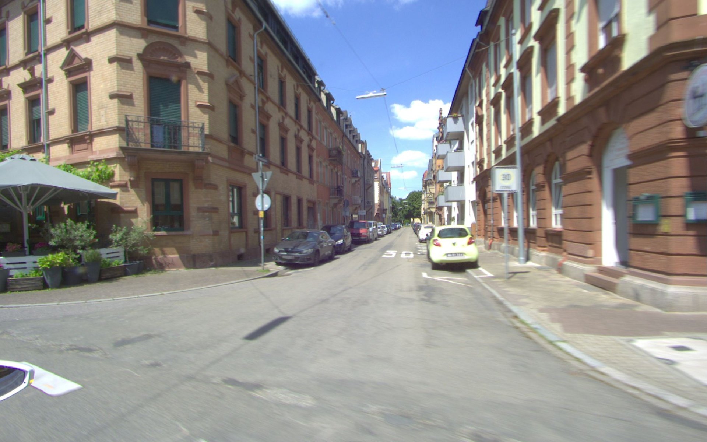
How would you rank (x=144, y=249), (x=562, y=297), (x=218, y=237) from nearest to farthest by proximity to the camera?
(x=562, y=297)
(x=144, y=249)
(x=218, y=237)

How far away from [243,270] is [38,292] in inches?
217

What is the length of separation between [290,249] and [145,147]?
614 cm

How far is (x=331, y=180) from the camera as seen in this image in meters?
35.4

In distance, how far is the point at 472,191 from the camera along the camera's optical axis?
25959 millimetres

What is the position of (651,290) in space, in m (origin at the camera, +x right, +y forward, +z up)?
(5.22, 6.34, -1.06)

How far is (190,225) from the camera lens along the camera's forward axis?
1312 centimetres

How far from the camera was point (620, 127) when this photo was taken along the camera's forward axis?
7.98m

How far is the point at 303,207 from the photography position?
83.5ft

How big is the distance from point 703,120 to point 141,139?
47.3ft

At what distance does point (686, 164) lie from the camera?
5.91 m

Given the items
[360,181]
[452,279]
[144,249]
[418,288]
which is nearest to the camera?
[418,288]

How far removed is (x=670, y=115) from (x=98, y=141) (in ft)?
51.6

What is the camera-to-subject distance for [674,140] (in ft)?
19.7

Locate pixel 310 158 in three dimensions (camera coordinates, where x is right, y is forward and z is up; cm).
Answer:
(-338, 2818, 516)

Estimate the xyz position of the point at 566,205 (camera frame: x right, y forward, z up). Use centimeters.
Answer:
(614, 1043, 62)

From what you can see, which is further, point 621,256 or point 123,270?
point 123,270

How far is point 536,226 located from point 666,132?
825 centimetres

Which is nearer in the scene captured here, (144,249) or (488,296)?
(488,296)

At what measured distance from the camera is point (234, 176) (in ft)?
50.1

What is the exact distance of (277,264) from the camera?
15.0 m

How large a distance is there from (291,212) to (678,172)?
63.7 feet

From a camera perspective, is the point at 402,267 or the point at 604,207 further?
the point at 402,267
